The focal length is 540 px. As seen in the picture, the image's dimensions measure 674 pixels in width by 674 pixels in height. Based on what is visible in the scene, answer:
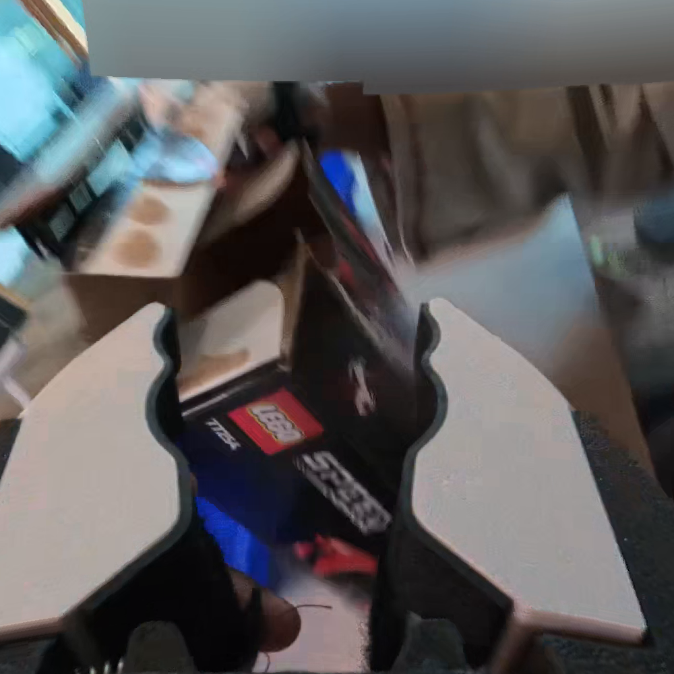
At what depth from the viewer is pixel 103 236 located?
146mm

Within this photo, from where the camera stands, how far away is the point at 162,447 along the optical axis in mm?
83

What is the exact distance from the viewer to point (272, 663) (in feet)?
1.222

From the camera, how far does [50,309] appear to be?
12.599ft

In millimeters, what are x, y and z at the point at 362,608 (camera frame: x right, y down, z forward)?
(8, 106, 212)

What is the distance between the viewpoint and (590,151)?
0.409 m

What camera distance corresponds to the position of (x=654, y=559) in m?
0.070

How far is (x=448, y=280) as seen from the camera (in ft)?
1.862

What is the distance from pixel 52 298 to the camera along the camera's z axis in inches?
157.63

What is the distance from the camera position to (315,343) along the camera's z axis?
156 millimetres

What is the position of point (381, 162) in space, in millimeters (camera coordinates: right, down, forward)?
(28, -125, 392)
